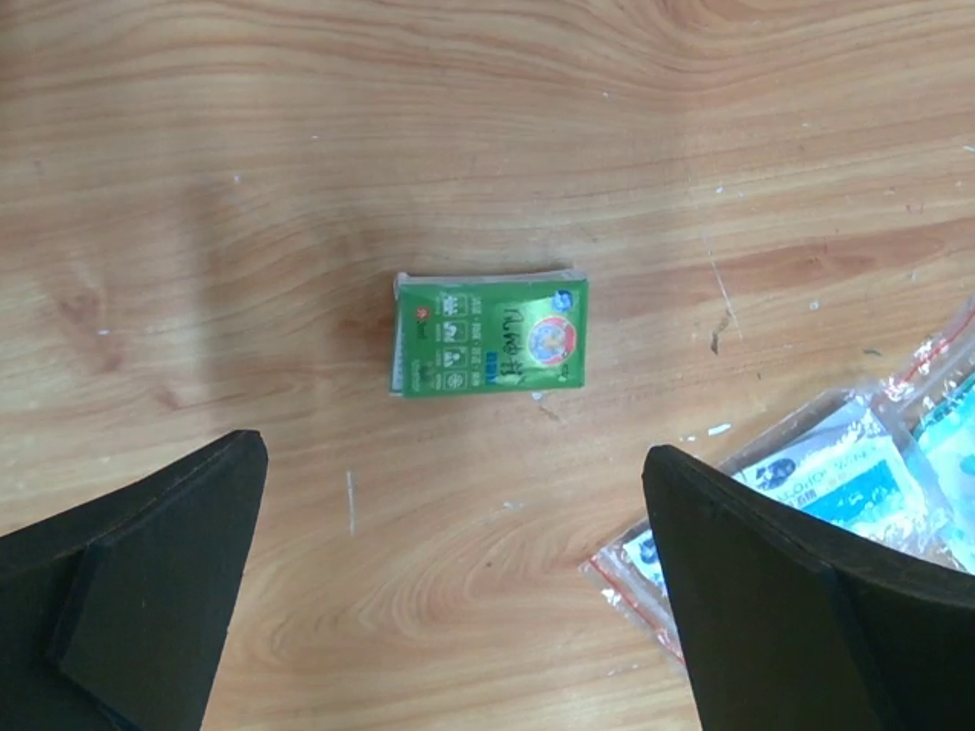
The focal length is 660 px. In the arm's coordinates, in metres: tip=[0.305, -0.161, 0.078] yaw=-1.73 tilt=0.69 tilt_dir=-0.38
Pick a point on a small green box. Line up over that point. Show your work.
Small green box: pixel (492, 334)
Where the gripper would land: (424, 401)
Error right in the picture ≈ 0.019 m
Error up in the picture ≈ 0.020 m
Picture right, in the arm's axes = (cos(yaw), sin(yaw)) = (cos(-1.73), sin(-1.73)) = (-0.159, -0.987)
Picture up, in the arm's axes = (-sin(yaw), cos(yaw)) = (0.987, -0.159)
Move = error right × picture right + error up × picture up = 0.019 × (-0.159, -0.987) + 0.020 × (0.987, -0.159) = (0.017, -0.022) m
Target = tip + move = (0.305, -0.161) + (0.017, -0.022) = (0.322, -0.183) m
Distance to move = √(0.017² + (-0.022)²) = 0.028 m
Lined up before the move (within 0.02 m)? 0.028 ≥ 0.02, so no
